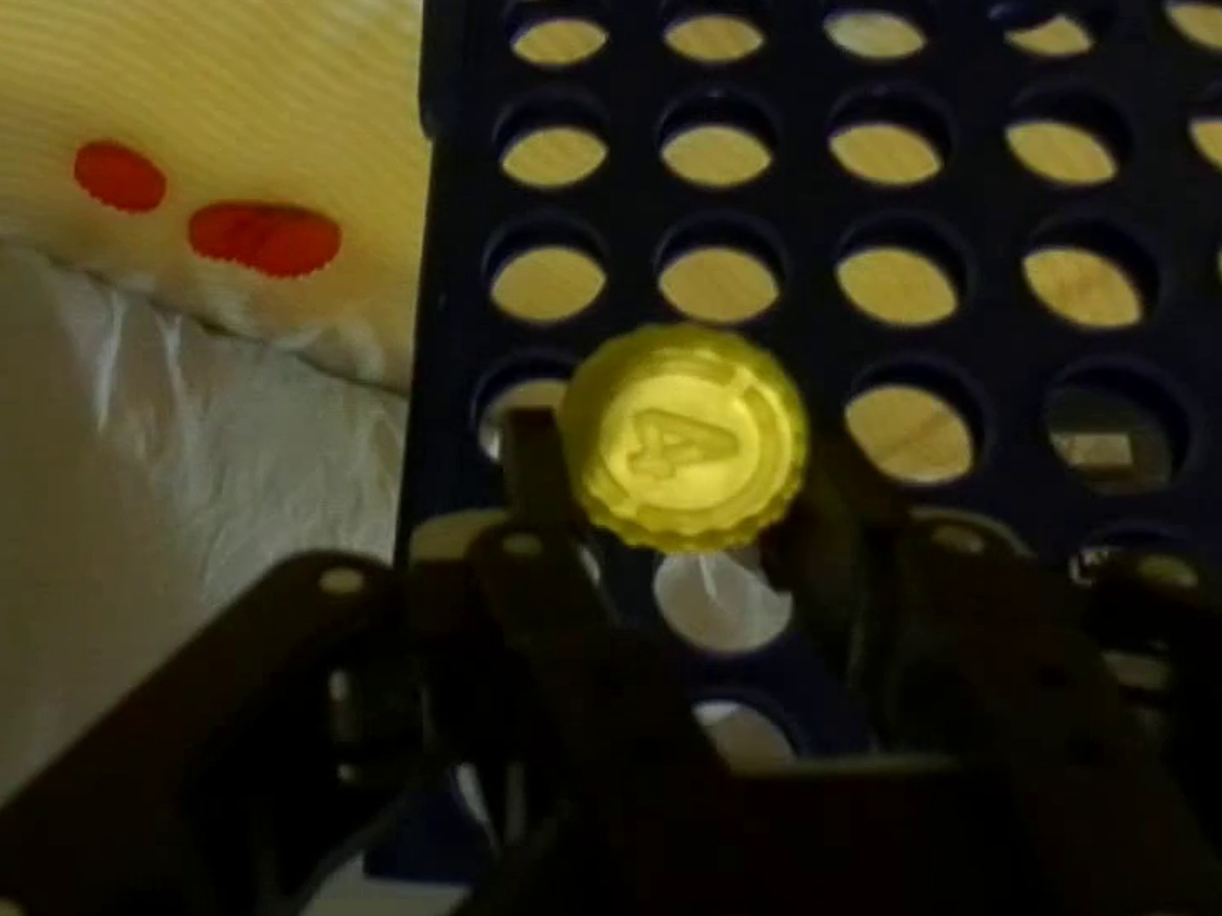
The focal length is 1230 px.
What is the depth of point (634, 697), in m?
0.095
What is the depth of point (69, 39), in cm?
36.7
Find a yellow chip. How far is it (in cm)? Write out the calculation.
Position in the image: (684, 413)
Opposite edges: (563, 442), (808, 433)
Span in the image = sqrt((808 - 563)^2 + (442 - 433)^2) = 245 px
True span ≈ 3.1 cm
Depth = focal length * true span / span in the image = 1230 * 3.1 / 245 = 15.6 cm
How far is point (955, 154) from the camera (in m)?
0.251
